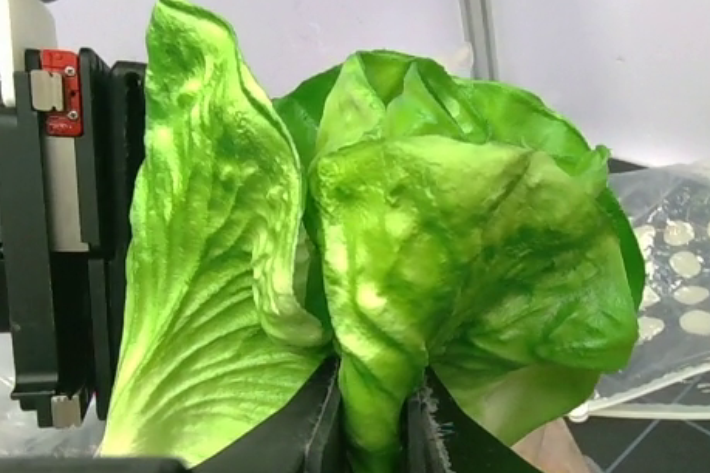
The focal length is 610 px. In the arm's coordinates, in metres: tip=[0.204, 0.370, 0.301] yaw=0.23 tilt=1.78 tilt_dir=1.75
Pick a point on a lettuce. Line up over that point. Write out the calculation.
Lettuce: at (464, 248)
Spot straight below the gripper: (374, 381)
Offset right in the picture ≈ 0.028 m
Offset up in the picture ≈ -0.021 m, ignoring height (the point only appears above the landing spot because of the viewpoint)
Picture right, in the arm's axes = (cos(yaw), sin(yaw)) = (cos(0.23), sin(0.23)) = (0.974, 0.228)
Picture up, in the arm's axes = (-sin(yaw), cos(yaw)) = (-0.228, 0.974)
Move = offset right × picture right + offset up × picture up = 0.028 × (0.974, 0.228) + (-0.021) × (-0.228, 0.974) = (0.032, -0.014) m
Goal = tip + move = (0.204, 0.370) + (0.032, -0.014) = (0.236, 0.356) m
Distance to move = √(0.032² + (-0.014)²) = 0.035 m
Lined up before the move (within 0.02 m)? 0.035 ≥ 0.02, so no
